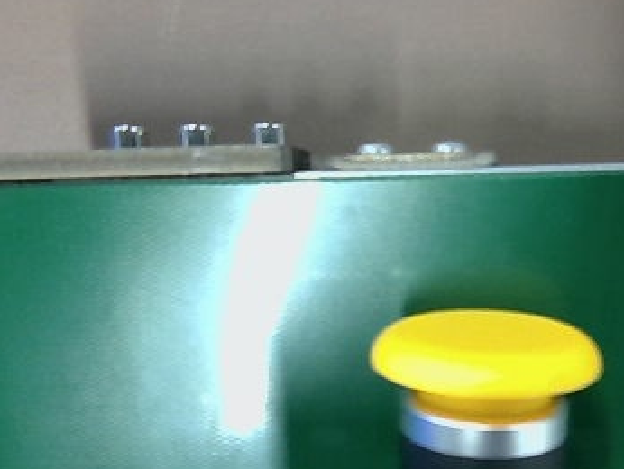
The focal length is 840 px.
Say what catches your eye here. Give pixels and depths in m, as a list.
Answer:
- yellow button (487, 415): 0.139 m

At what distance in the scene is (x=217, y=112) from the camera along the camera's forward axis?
236 mm

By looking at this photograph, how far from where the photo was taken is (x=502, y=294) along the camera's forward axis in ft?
0.525

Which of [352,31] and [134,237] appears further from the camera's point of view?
[352,31]

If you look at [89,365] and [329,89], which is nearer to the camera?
[89,365]

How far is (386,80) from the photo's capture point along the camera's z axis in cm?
22.8

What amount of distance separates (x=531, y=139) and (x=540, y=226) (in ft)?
0.231

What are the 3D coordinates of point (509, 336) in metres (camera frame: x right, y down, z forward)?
(0.035, 0.018, 0.147)

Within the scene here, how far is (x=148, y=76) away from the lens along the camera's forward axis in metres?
0.238

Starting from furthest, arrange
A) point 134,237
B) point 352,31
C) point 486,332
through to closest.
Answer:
point 352,31 > point 134,237 > point 486,332

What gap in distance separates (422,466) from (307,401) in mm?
34

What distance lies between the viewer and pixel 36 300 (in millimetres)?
174

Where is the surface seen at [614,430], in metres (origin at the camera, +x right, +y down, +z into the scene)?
(0.060, 0.039, 0.158)

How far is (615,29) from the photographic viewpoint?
0.714 feet

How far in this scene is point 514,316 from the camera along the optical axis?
0.514 ft

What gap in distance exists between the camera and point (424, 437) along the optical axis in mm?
142

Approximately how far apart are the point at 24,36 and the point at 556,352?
0.174 metres

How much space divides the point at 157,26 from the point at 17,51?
4.0cm
